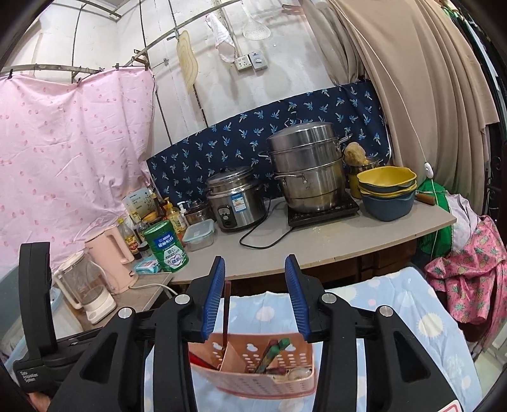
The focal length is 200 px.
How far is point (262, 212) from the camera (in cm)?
92.5
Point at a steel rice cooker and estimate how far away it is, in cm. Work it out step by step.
Location: (234, 198)
Opposite edges: (211, 205), (259, 190)
Apparent span = sqrt((259 - 211)**2 + (205 - 190)**2) = 50 px
Actual span ~ 22.7 cm
Depth = focal length * actual span / apparent span = 200 * 22.7 / 50 = 90.8 cm
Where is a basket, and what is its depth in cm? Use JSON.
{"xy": [243, 352], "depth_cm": 25.5}
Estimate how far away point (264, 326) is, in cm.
39.1
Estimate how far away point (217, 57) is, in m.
0.93
